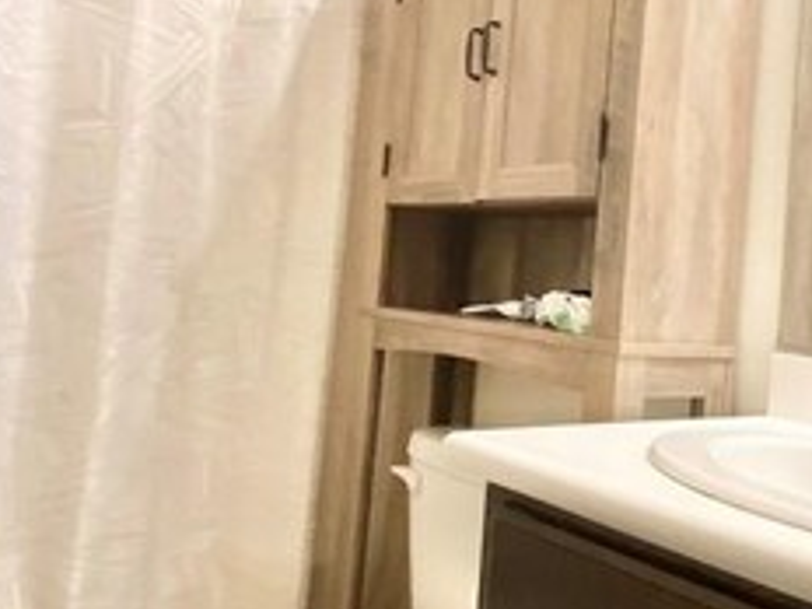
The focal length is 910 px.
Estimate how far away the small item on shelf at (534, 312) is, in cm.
131.4
